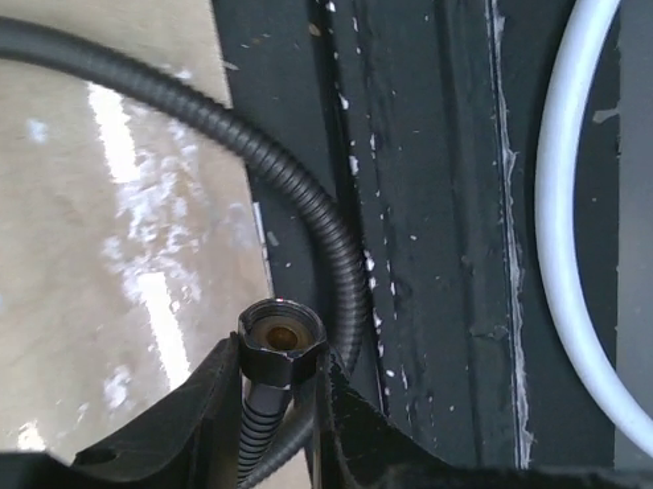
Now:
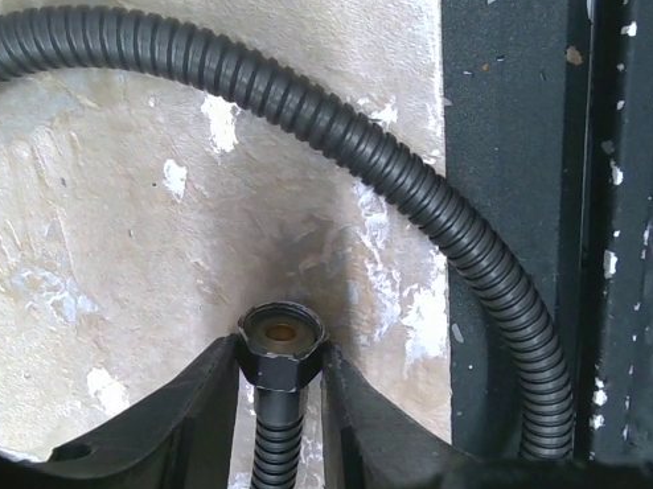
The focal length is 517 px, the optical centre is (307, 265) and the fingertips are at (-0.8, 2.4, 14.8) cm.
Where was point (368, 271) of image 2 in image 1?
[190, 189]
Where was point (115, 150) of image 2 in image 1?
out of view
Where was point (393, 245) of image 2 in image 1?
[205, 167]
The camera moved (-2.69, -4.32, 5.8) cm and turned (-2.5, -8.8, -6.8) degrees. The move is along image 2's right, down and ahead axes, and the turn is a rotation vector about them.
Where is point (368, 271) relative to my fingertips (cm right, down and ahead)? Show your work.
In image 1: (190, 189)
Lens distortion: small
Corrected for the turn = (190, 189) rotated by (2.5, 8.8, 6.8) degrees = (281, 159)
Disparity in y = 159 − 271 = -112 px
Pixels from centre = 159 − 265 = -106 px
Depth = (focal length × move down − pixels from centre × move ahead) ÷ disparity = (517 × (-4.32) − (-106) × 5.8) ÷ (-112) = (-2233.44 − (-614.8)) ÷ (-112) = -1618.64 ÷ (-112) = 14.5 cm
Right of the camera = (x − centre x) × depth ÷ focal length = (368 − 307) × 14.5 ÷ 517 = 1.7 cm
Down from the camera = (y − centre y) × depth ÷ focal length = (271 − 265) × 14.5 ÷ 517 = 0.2 cm
From the fingertips = (right, down, depth) − fingertips = (1.7, 0.2, 14.5) − (-0.8, 2.4, 14.8) = (2.5, -2.2, -0.3) cm
Between the fingers? maybe
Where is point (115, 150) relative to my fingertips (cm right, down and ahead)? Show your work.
In image 1: out of view, so can't triangulate
Depth ≈ 13.6 cm
Right of the camera = (x − centre x) × depth ÷ focal length = (115 − 307) × 13.6 ÷ 517 = -5.1 cm
Down from the camera = (y − centre y) × depth ÷ focal length = (150 − 265) × 13.6 ÷ 517 = -3.0 cm
From the fingertips = (right, down, depth) − fingertips = (-5.1, -3.0, 13.6) − (-0.8, 2.4, 14.8) = (-4.3, -5.4, -1.2) cm
Between the fingers? no
